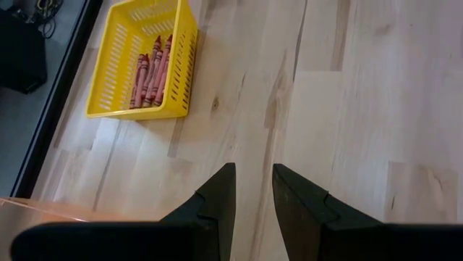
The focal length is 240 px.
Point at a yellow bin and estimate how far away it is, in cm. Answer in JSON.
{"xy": [142, 19], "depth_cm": 30.6}
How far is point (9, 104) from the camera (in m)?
2.12
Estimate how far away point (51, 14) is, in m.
2.22
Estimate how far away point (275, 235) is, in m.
0.21
